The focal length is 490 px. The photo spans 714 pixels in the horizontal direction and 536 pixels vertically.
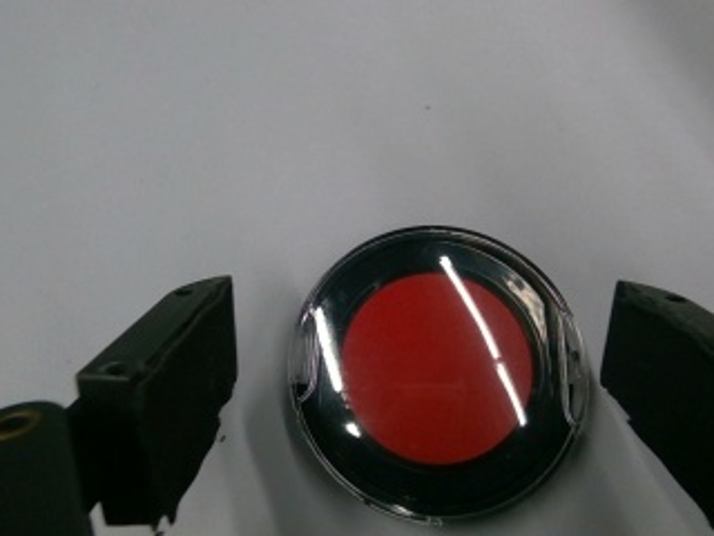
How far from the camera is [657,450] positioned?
7.5 centimetres

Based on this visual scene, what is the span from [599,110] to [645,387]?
0.09 meters

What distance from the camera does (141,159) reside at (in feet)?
0.45

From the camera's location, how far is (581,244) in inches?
4.61

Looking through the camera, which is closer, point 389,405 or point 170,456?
point 170,456

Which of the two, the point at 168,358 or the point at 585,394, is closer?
the point at 168,358

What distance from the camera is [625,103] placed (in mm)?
131

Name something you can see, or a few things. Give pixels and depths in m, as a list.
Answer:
- disc (438,371): 0.102 m

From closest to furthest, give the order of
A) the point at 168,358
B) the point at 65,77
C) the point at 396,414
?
the point at 168,358, the point at 396,414, the point at 65,77

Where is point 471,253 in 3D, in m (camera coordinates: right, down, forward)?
(0.026, -0.003, 0.111)

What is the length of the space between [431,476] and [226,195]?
0.280ft

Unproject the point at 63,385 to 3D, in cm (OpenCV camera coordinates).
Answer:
(-6.9, 2.7, 11.5)

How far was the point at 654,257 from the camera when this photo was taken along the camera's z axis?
11.4 centimetres

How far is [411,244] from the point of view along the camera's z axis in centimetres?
11.2

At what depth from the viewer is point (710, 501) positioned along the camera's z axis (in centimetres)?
6.4

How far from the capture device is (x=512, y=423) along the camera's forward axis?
9.8cm

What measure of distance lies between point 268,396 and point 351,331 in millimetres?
24

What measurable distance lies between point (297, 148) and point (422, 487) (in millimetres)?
90
